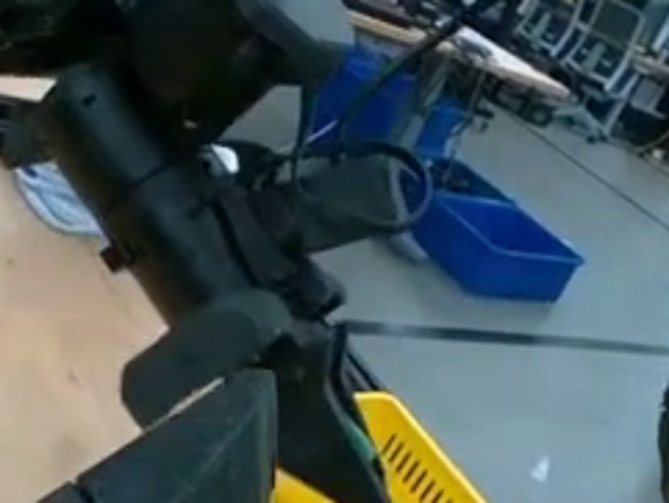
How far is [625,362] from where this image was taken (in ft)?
10.63

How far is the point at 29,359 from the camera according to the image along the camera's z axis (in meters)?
0.48

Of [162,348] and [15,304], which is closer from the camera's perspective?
[162,348]

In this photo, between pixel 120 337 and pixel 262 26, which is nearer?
pixel 262 26

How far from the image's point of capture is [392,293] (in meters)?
2.97

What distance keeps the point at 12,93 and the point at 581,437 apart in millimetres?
2213

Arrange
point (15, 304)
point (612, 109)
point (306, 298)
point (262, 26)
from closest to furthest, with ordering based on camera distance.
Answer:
point (262, 26) → point (306, 298) → point (15, 304) → point (612, 109)

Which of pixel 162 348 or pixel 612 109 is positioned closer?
pixel 162 348

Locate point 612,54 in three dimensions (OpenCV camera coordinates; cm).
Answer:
(170.4, -120.6, 543.6)

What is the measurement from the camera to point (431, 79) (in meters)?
3.24

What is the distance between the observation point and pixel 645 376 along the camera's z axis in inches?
126.25

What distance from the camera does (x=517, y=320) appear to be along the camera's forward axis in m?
3.18

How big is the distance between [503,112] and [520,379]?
324.6 cm

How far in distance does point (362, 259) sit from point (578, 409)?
0.88 metres

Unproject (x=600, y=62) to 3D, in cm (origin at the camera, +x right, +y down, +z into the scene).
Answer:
(164.3, -116.0, 546.3)

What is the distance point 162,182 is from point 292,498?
0.20 m

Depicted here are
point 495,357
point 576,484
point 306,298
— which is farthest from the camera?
point 495,357

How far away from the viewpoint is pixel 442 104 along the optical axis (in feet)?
11.52

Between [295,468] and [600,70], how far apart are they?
217.29 inches

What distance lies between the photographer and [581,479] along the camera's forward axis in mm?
2396

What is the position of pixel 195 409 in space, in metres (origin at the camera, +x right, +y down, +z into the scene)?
(-0.015, 0.017, 0.096)

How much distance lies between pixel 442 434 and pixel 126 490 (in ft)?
7.55

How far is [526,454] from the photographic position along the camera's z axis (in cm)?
239.4
